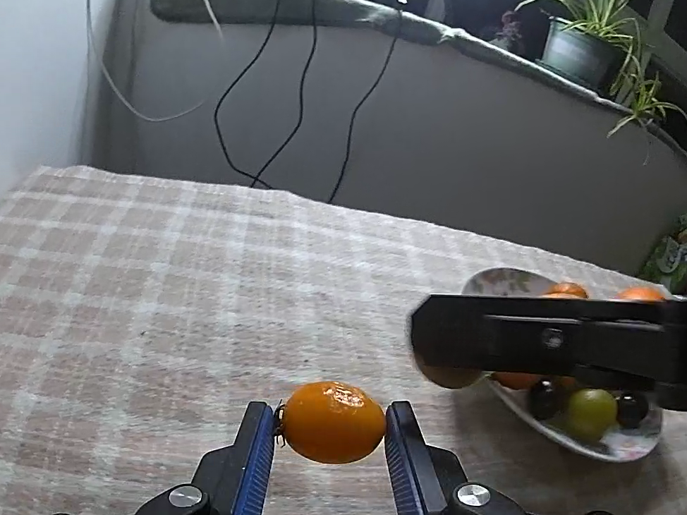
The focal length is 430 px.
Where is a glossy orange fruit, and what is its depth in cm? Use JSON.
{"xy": [328, 420], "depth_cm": 11.2}
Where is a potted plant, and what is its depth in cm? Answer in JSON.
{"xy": [590, 45], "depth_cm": 58.1}
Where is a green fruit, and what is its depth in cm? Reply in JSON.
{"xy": [590, 411], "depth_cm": 20.8}
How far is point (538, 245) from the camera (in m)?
0.811
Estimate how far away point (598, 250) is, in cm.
84.1
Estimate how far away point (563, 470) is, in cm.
22.0
